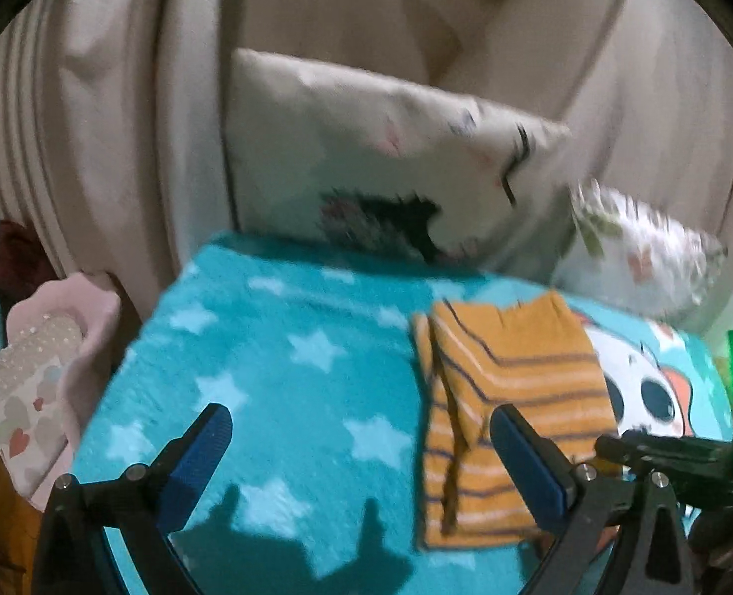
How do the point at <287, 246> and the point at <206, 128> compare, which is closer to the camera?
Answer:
the point at <206, 128>
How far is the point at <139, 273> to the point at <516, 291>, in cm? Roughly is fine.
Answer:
about 70 cm
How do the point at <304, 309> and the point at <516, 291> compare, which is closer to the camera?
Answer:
the point at <304, 309>
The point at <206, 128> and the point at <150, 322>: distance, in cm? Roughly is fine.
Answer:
about 26 cm
